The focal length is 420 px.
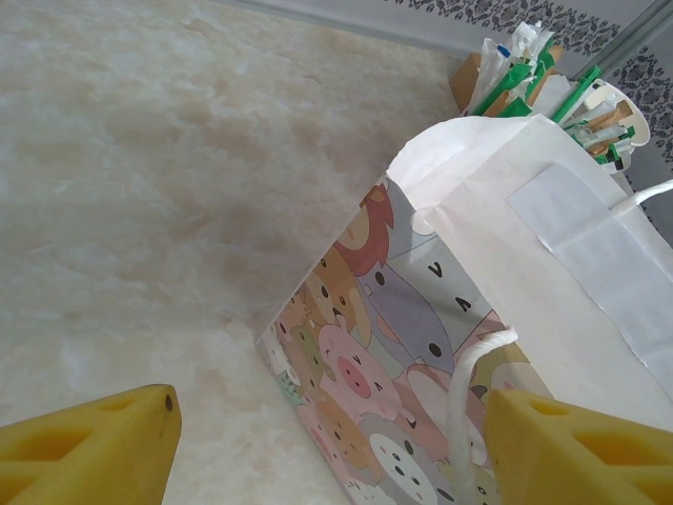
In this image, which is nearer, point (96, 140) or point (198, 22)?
point (96, 140)

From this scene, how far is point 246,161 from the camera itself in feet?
1.509

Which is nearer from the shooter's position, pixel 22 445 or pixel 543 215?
pixel 22 445

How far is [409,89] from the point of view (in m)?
0.624

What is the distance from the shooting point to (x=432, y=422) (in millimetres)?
191

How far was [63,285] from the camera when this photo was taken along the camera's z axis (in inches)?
13.37

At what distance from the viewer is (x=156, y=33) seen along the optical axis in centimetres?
49.2

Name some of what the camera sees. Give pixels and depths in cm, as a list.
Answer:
- paper bag [505, 263]: 26.3 cm

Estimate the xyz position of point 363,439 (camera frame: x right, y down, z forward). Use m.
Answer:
(0.021, 0.114, 0.256)

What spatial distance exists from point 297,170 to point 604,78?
2.479 feet

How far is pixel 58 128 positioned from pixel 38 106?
0.031 meters

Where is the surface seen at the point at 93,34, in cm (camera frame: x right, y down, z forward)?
(-26.5, -24.9, 45.8)

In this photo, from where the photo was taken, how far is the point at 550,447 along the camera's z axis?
2.66 inches

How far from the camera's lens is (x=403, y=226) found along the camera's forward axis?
0.502 feet

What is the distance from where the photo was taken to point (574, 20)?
0.747m

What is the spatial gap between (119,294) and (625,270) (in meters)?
0.363

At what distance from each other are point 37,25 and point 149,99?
0.452 feet

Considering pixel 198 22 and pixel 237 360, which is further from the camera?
pixel 198 22
